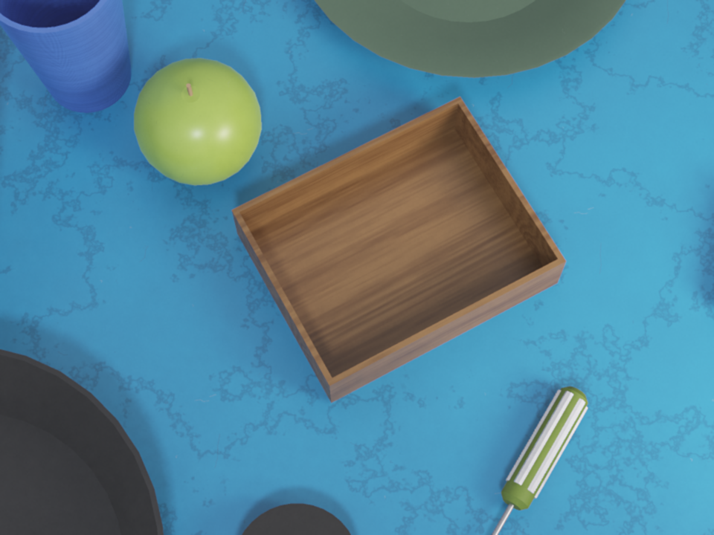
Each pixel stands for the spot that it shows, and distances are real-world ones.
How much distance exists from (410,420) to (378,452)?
25mm

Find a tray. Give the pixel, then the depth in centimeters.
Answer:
(397, 247), 77.2 centimeters

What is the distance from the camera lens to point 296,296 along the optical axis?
0.76 meters

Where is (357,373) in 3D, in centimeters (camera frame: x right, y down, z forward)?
(0.0, 5.7, 71.5)

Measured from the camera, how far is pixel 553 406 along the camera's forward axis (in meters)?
0.73

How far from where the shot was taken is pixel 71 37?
0.71 m

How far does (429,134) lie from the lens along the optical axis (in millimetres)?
786

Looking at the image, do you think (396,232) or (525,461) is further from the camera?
(396,232)

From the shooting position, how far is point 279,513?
0.70m

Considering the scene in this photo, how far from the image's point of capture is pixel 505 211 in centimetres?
77.9

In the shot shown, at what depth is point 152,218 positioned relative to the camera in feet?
2.57

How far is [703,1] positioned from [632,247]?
0.17m

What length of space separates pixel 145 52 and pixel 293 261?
0.554 feet

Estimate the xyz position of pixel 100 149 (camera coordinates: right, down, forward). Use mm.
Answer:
(-154, -71, 798)

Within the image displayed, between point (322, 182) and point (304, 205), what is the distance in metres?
0.02

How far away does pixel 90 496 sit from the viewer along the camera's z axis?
721 millimetres

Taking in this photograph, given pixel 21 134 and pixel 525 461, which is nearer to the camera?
pixel 525 461
